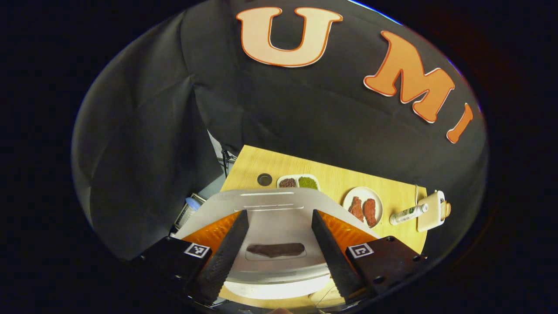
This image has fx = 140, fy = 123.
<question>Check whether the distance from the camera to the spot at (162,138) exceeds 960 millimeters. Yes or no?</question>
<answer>No</answer>
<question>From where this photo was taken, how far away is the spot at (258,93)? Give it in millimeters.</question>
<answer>507 millimeters</answer>
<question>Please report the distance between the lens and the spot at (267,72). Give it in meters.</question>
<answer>0.405 meters</answer>
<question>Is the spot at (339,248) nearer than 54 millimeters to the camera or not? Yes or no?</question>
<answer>No</answer>
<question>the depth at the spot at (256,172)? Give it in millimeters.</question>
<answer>556 millimeters</answer>
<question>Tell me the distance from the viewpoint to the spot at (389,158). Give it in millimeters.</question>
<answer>492 millimeters</answer>
